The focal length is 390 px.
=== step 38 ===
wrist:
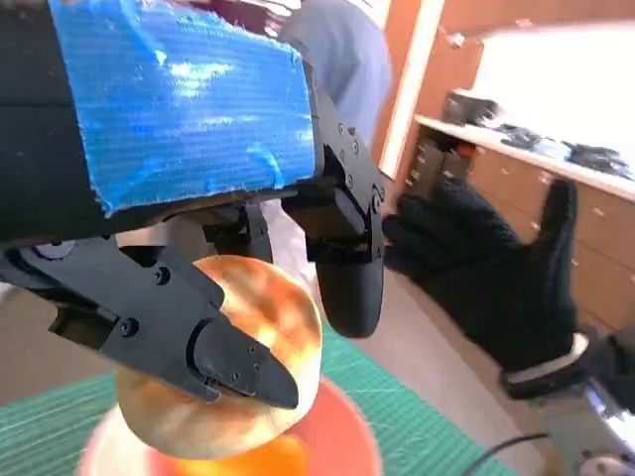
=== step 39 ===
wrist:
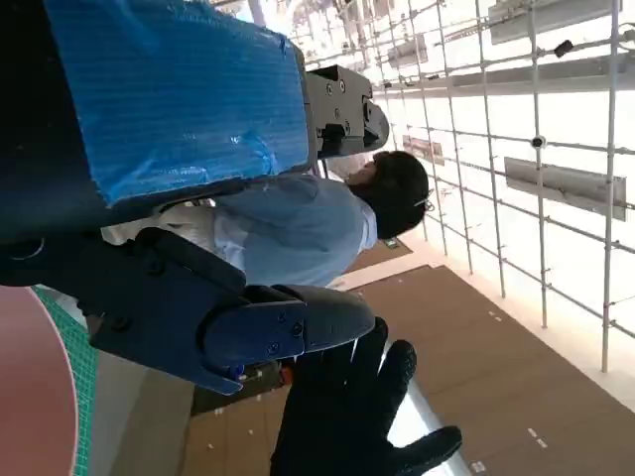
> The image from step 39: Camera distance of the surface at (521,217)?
3.43 m.
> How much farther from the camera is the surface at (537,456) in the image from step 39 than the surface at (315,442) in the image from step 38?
1.69 m.
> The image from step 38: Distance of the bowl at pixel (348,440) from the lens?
0.32 m.
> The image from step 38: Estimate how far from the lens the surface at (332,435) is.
0.33 m.
